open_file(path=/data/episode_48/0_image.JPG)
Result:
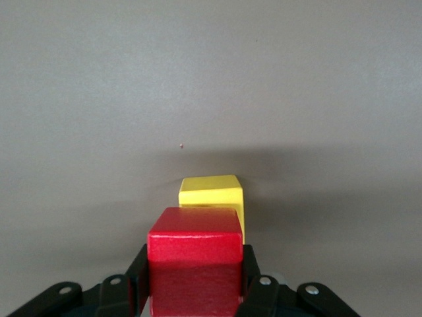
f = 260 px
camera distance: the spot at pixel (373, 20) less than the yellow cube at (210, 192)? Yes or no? no
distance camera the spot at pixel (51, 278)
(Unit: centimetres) approx. 25.3 centimetres
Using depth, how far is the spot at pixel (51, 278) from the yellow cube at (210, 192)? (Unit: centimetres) approx. 19.5 centimetres
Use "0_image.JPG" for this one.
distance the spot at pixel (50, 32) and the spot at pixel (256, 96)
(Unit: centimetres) approx. 18.4 centimetres
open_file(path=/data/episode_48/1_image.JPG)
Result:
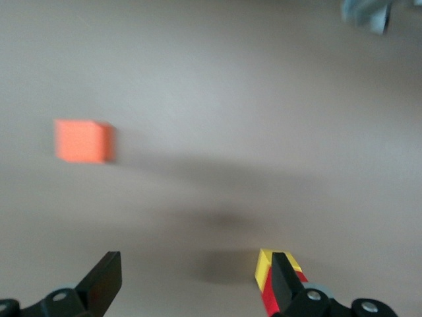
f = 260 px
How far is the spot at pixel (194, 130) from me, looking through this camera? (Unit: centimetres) approx. 37.9 centimetres
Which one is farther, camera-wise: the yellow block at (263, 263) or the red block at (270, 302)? the yellow block
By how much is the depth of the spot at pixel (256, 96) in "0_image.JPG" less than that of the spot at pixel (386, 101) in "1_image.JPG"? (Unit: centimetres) 15.6 centimetres
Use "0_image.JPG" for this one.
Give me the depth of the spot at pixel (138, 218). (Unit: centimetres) approx. 24.6 centimetres
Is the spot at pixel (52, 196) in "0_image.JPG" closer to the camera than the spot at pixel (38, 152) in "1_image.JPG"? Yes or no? yes
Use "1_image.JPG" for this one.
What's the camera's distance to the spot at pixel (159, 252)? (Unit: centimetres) approx. 40.2 centimetres
